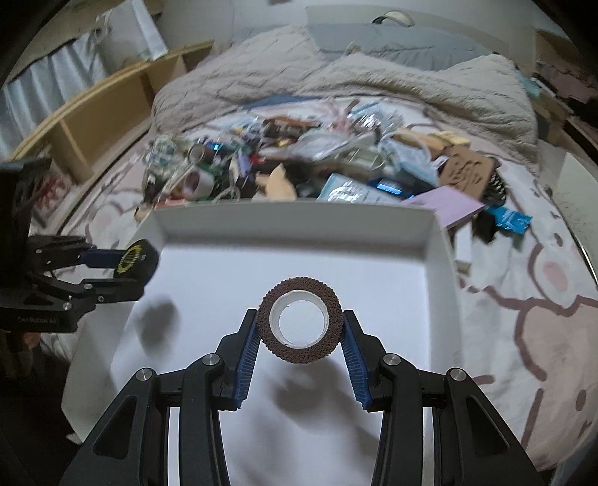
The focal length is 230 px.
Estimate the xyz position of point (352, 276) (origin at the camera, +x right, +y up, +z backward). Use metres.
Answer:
(0.045, -0.017, -0.199)

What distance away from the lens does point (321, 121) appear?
40.9 centimetres

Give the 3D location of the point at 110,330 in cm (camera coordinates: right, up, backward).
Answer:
(-21.0, -8.0, -18.0)

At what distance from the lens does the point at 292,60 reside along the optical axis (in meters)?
0.58

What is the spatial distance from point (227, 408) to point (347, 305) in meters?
0.14

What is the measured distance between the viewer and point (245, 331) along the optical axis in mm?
96

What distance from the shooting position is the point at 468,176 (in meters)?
0.23

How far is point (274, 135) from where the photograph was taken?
37.9cm

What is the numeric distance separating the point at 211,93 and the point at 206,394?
743 millimetres

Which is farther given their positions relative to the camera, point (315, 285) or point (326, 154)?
point (326, 154)

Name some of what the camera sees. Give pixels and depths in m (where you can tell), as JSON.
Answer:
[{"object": "rumpled beige blanket", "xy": [373, 82], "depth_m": 0.431}, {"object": "pink-patterned bedsheet", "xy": [523, 299]}]

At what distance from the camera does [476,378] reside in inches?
4.65

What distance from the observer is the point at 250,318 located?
106 millimetres

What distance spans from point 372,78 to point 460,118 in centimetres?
24.0

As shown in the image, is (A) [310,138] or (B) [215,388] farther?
(A) [310,138]

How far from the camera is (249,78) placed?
22.01 inches

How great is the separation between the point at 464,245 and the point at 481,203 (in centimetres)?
6.9

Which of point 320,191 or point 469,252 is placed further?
point 320,191
